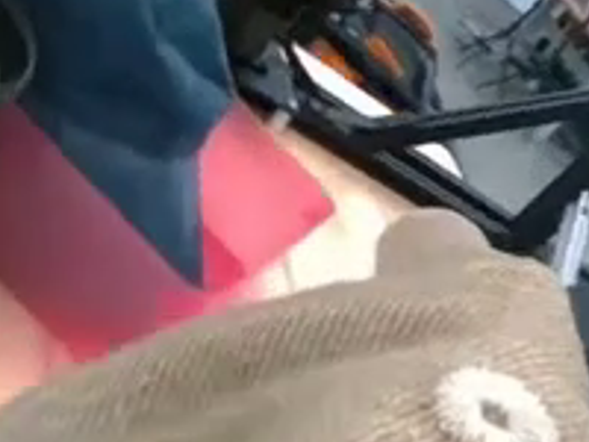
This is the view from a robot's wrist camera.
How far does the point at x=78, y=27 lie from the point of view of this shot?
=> 417 mm
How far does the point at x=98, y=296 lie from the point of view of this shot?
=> 417 mm
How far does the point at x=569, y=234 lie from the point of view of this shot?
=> 897 mm
